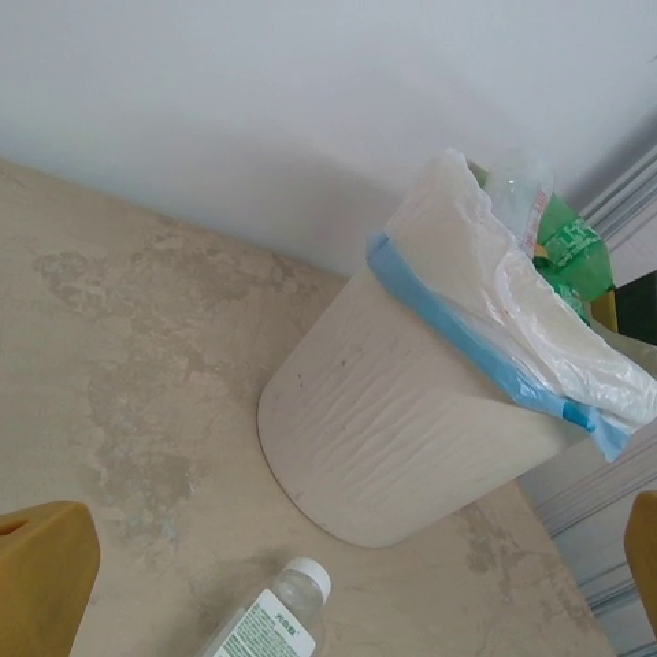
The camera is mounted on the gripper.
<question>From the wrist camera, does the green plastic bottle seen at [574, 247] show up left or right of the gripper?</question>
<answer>right</answer>
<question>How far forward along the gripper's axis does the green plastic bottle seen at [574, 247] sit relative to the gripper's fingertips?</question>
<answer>15.1 inches</answer>
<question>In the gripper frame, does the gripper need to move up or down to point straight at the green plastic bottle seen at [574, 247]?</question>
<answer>down</answer>
